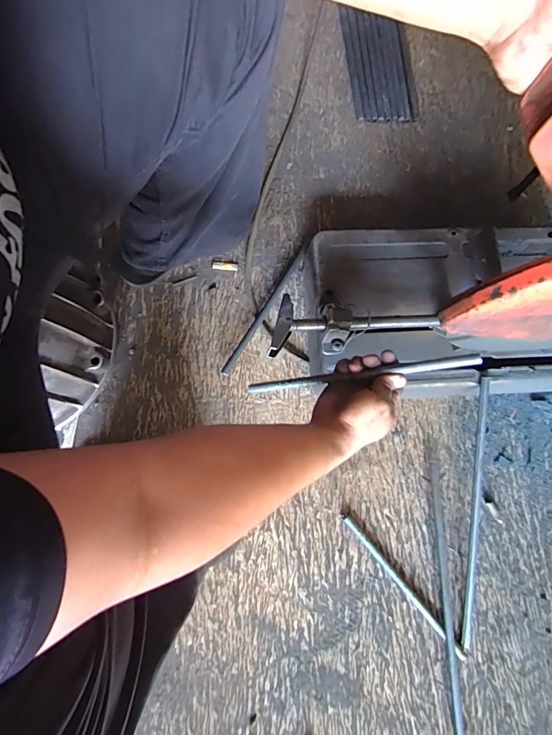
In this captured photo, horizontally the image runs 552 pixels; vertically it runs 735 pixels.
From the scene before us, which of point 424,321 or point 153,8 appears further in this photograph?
point 424,321

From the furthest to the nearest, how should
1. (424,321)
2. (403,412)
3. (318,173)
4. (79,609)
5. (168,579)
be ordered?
(318,173)
(403,412)
(424,321)
(168,579)
(79,609)

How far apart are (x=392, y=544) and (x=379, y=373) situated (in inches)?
11.90

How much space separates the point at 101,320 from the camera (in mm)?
620

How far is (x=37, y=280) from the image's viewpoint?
374mm

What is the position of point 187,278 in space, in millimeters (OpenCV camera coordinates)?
(-146, -147, 673)

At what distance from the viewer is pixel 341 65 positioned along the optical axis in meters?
0.755

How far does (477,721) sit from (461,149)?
2.997 ft

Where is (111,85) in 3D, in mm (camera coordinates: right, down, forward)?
(-123, -211, 307)

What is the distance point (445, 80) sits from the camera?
29.94 inches

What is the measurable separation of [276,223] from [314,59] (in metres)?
0.337

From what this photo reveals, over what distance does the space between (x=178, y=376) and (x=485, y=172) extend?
64.8 cm

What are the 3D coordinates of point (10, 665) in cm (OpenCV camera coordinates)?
(-11.1, 12.5, 17.2)

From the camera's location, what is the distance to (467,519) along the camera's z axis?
0.626 m

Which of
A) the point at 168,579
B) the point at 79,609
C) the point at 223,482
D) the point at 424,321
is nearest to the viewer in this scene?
the point at 79,609

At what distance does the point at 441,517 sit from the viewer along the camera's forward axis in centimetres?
62.6

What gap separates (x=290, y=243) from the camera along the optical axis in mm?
698

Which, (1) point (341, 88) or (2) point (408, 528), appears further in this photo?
(1) point (341, 88)

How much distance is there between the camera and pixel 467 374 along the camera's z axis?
598 millimetres

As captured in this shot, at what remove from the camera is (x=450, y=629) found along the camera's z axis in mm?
591

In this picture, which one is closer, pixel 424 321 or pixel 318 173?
pixel 424 321

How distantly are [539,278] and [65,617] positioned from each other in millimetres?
342

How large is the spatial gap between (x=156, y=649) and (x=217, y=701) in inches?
11.70
